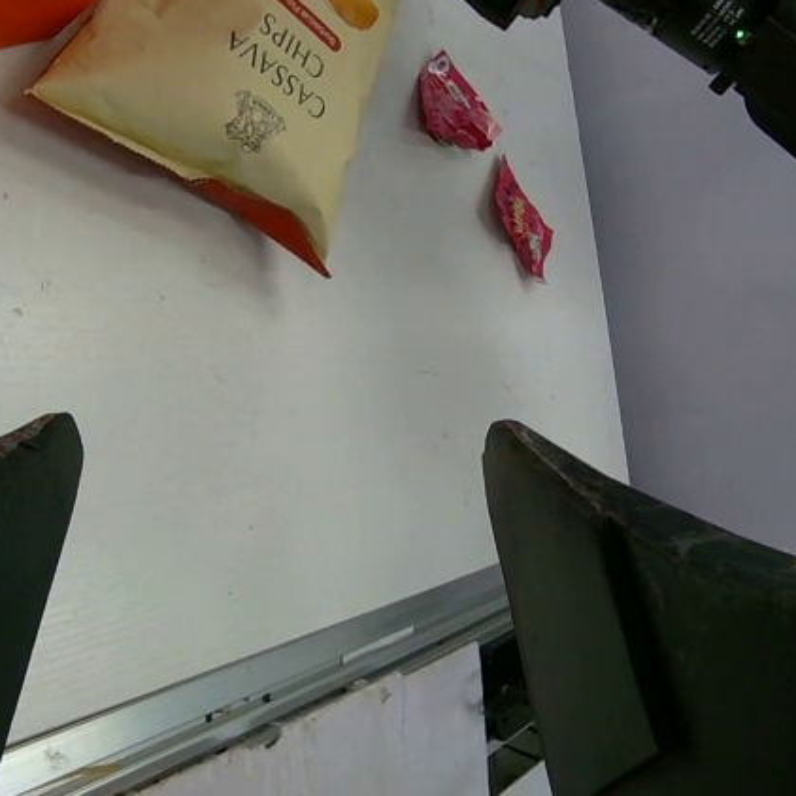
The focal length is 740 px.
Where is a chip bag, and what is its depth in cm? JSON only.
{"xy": [229, 59], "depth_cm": 35.6}
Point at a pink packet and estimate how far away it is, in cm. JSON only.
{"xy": [459, 117], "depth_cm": 60.3}
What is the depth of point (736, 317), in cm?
77.3
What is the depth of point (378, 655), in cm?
48.7
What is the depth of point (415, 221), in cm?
58.0
